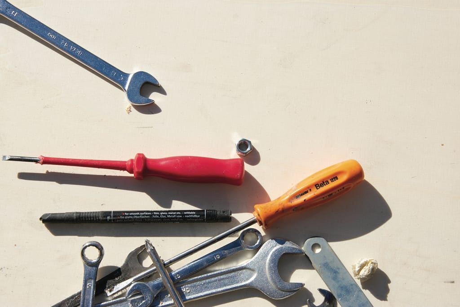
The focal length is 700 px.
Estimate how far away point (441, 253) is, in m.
0.526
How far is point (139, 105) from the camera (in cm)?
54.1
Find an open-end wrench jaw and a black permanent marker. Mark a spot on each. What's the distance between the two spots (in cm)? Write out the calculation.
Open-end wrench jaw: at (137, 86), depth ~ 53.9 cm
Black permanent marker: at (139, 216), depth ~ 51.4 cm
Offset across the image ~ 9.8 cm
Depth offset = 53.9 - 51.4 = 2.5 cm
Total distance = sqrt(offset across the image**2 + depth offset**2) = sqrt(9.8**2 + 2.5**2) = 10.1 cm
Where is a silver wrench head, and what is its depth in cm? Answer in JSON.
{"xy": [271, 269], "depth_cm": 51.1}
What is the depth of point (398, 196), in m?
0.533
